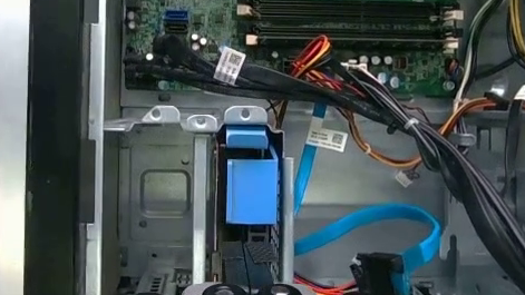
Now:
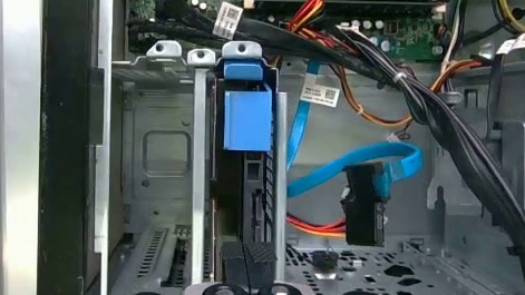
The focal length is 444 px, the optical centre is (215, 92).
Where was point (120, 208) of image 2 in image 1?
[117, 252]
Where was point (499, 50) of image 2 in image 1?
[518, 95]
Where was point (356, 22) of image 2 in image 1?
[364, 59]
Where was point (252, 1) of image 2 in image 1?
[255, 37]
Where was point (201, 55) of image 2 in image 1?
[201, 121]
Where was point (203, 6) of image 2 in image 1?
[203, 41]
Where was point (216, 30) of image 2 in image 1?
[218, 75]
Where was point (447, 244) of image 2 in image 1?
[459, 288]
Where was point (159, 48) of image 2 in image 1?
[156, 114]
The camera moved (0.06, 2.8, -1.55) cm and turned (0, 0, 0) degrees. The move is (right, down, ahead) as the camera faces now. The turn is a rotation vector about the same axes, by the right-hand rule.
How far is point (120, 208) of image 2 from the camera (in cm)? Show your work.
Match in image 1: (117, 252)
Lens distortion: small
With the camera's turn undone = (117, 252) rotated by (0, 0, 0) degrees = (117, 252)
Disparity in y = 252 - 208 = 44 px
Pixels from centre = 252 - 92 = 160 px
Depth = (focal length * move down - pixels from centre * move ahead) / disparity = (444 * 2.8 - 160 * (-1.55)) / 44 = (1243.2 - (-248)) / 44 = 1491.2 / 44 = 33.9 cm
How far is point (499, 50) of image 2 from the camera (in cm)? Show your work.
Match in image 1: (518, 95)
Lens distortion: small
With the camera's turn undone = (518, 95) rotated by (0, 0, 0) degrees = (518, 95)
Disparity in y = 95 - 50 = 45 px
Pixels from centre = 95 - 92 = 3 px
Depth = (focal length * move down - pixels from centre * move ahead) / disparity = (444 * 2.8 - 3 * (-1.55)) / 45 = (1243.2 - (-4.65)) / 45 = 1247.85 / 45 = 27.7 cm
